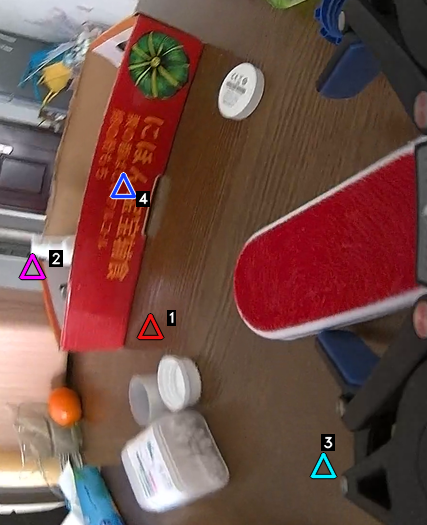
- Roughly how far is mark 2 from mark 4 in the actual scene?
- Approx. 329.6 cm
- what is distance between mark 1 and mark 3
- Approx. 20.3 cm
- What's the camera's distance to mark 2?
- Approx. 313.6 cm
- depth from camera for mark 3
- Approx. 15.9 cm
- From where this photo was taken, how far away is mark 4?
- Approx. 29.7 cm
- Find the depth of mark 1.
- Approx. 32.1 cm
